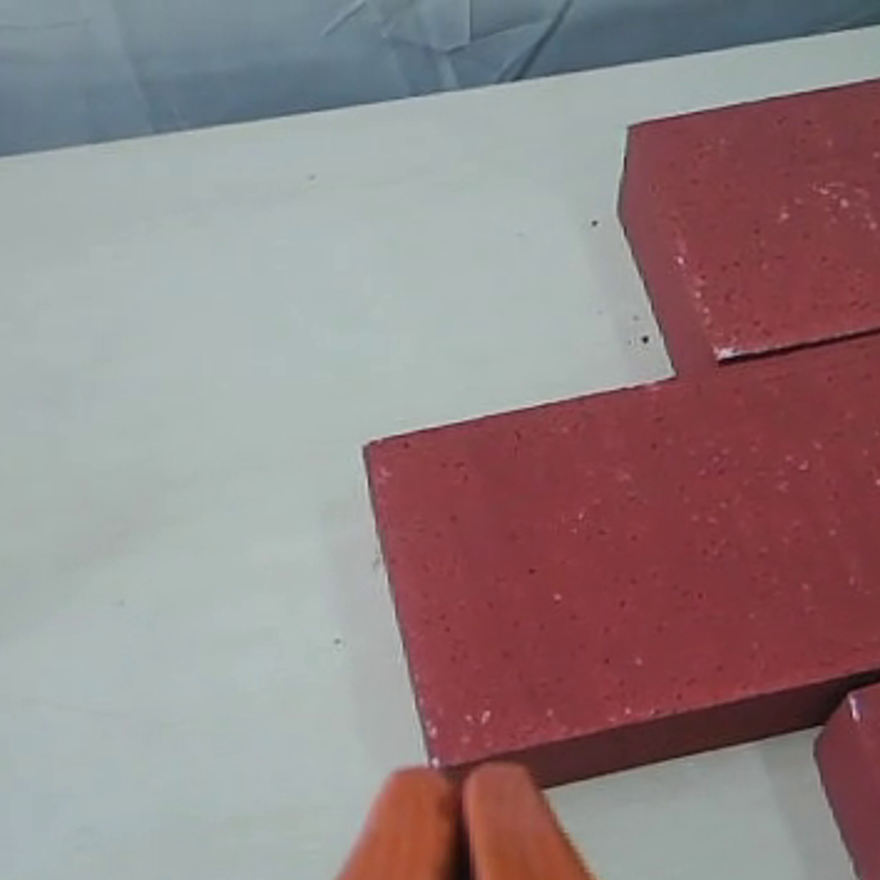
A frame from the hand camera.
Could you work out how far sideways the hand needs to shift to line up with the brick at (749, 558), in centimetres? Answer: right by 9.6
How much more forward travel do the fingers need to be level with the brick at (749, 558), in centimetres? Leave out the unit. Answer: 26.7
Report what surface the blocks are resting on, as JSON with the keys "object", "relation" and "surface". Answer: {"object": "blocks", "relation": "on", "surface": "pale flat tabletop"}
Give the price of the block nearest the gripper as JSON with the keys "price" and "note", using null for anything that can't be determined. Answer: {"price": null, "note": "The price can't be told from the photo."}
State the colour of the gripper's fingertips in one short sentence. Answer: The gripper's fingertips are orange.
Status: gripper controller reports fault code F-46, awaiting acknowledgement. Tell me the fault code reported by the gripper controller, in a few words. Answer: Fault code F-46.
